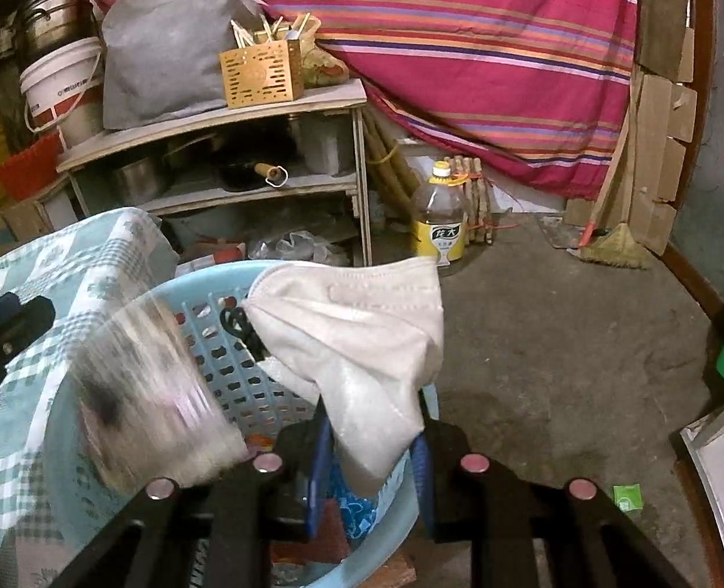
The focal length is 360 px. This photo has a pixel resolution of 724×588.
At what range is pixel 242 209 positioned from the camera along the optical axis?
3.297 feet

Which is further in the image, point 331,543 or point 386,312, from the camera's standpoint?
point 331,543

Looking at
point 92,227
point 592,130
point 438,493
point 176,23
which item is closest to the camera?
point 438,493

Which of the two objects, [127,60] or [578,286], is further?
[578,286]

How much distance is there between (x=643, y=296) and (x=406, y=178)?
0.906 metres

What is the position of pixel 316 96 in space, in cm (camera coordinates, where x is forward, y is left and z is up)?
(65.9, 9.5, 40.6)

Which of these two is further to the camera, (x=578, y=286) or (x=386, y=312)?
(x=578, y=286)

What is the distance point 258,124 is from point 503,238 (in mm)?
920

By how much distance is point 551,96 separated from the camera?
92.7cm

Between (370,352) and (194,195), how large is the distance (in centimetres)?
86.5

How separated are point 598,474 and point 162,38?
1.355 meters

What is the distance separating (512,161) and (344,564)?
4.087ft

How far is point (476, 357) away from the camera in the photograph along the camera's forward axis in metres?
0.846

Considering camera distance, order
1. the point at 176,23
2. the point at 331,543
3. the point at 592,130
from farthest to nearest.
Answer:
the point at 592,130 → the point at 176,23 → the point at 331,543

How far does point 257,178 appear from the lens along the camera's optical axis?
75.9 cm

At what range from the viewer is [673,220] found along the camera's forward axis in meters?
0.995

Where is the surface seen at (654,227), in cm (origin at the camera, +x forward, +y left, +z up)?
(105.7, -115.0, 27.3)

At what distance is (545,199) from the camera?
1281 millimetres

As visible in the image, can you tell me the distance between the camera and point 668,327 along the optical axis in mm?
843

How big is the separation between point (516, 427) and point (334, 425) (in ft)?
2.383

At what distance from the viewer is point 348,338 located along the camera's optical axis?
10.9 cm

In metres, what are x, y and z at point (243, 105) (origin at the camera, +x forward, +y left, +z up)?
(0.648, 0.248, 0.393)

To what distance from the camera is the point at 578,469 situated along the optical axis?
0.590 m
